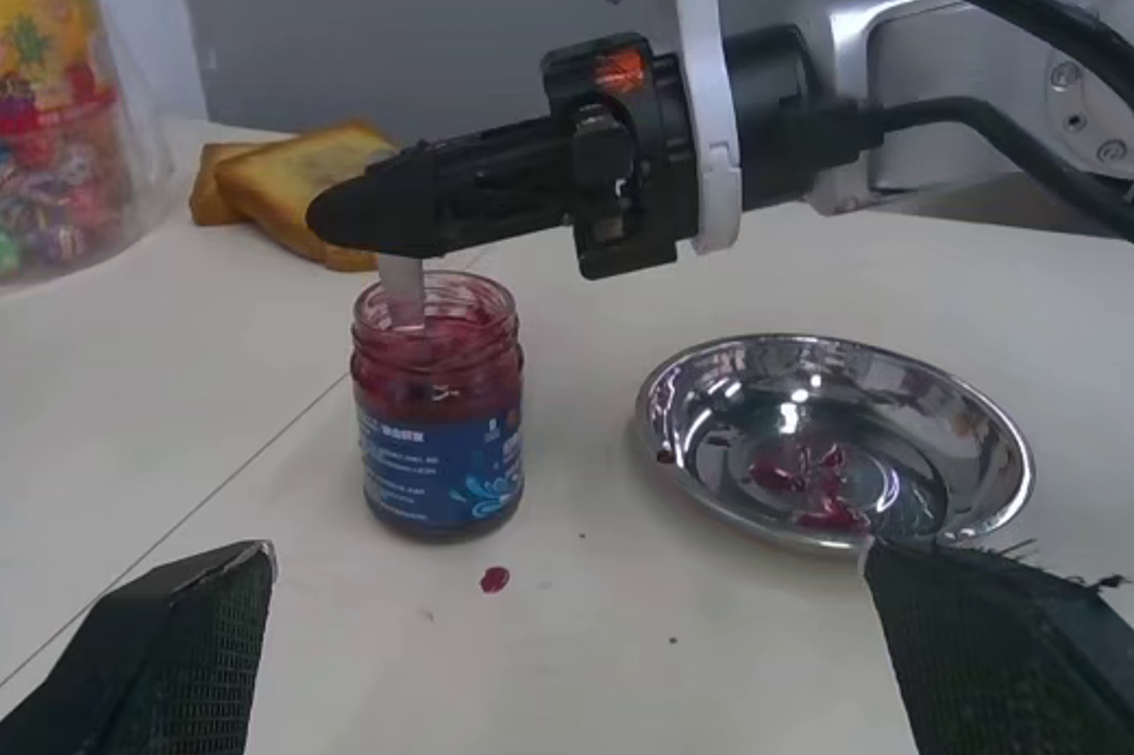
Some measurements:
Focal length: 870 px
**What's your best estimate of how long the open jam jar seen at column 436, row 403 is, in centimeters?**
It's 9.0 centimeters long.

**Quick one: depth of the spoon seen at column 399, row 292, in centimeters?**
Around 26.7 centimeters.

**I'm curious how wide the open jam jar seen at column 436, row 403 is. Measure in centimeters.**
Somewhere near 5.4 centimeters.

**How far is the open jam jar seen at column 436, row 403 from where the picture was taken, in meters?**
Looks like 0.268 meters.

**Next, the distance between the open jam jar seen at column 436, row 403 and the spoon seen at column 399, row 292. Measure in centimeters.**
Estimated: 3.6 centimeters.

